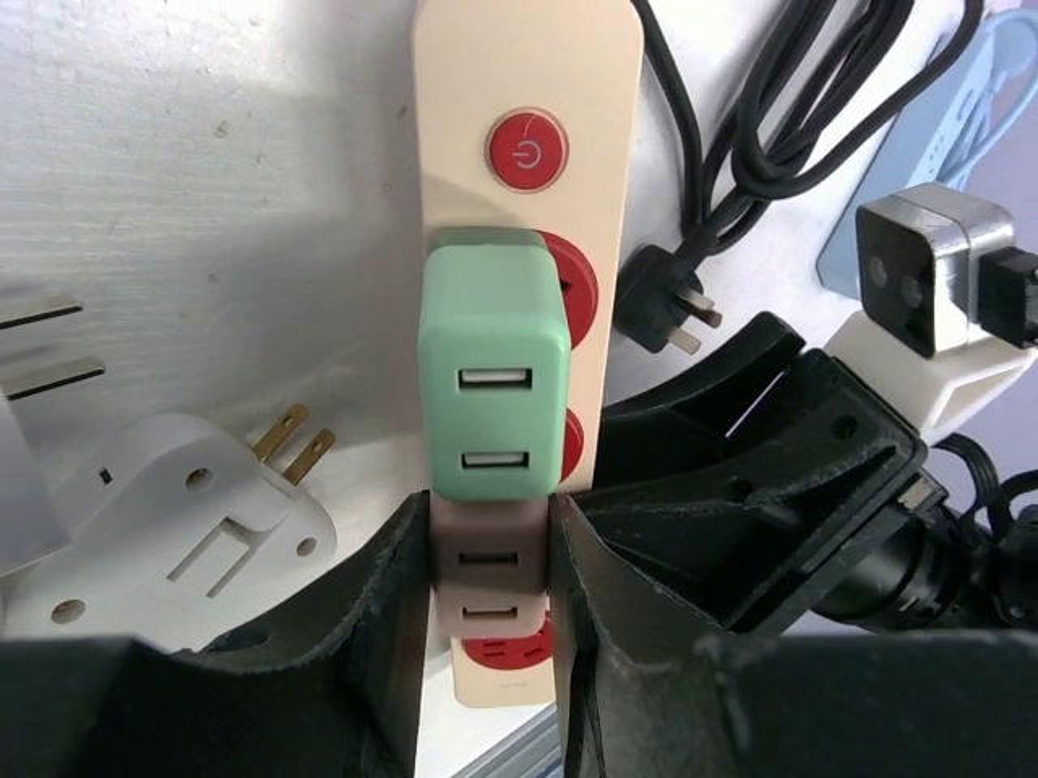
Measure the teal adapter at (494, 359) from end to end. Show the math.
Physical size ≈ 5.3 cm
Opposite edges: (494, 230), (494, 500)
Apparent size = 500 − 230 = 270 px
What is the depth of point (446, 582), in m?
0.137
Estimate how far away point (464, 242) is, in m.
0.126
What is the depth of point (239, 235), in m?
0.140
